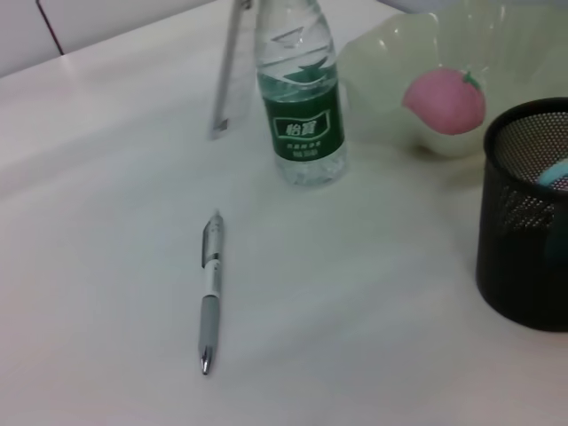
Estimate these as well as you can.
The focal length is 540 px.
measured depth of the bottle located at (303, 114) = 39.2 centimetres.
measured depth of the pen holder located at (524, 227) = 26.3 centimetres.
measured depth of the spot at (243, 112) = 55.8 centimetres.
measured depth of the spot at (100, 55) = 74.5 centimetres.
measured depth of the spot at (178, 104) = 59.8 centimetres.
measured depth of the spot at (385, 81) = 51.4 centimetres.
